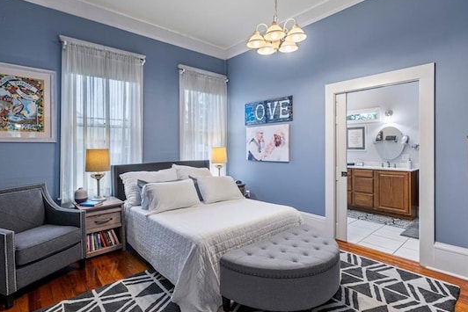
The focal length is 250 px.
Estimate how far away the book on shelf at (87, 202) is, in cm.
300.2
